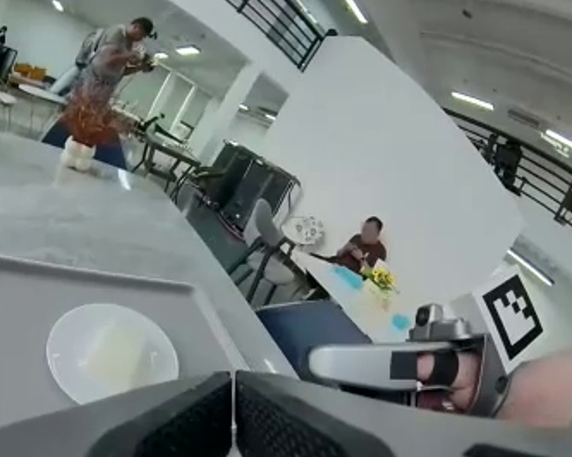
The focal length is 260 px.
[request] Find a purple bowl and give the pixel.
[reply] I can't see the purple bowl here.
